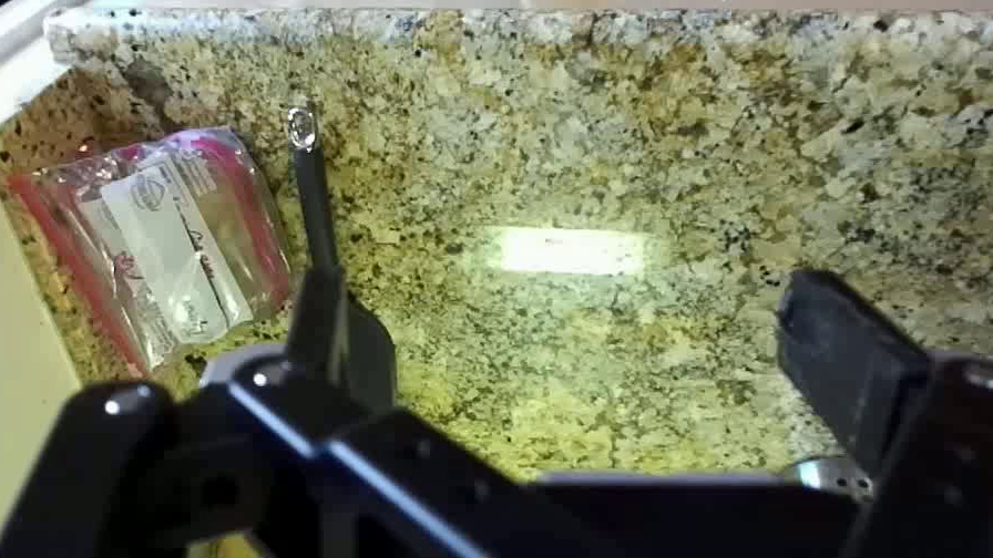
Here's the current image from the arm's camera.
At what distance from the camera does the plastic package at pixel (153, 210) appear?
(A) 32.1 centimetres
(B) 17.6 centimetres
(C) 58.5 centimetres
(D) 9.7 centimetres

(C) 58.5 centimetres

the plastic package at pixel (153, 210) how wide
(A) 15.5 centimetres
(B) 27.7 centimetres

(A) 15.5 centimetres

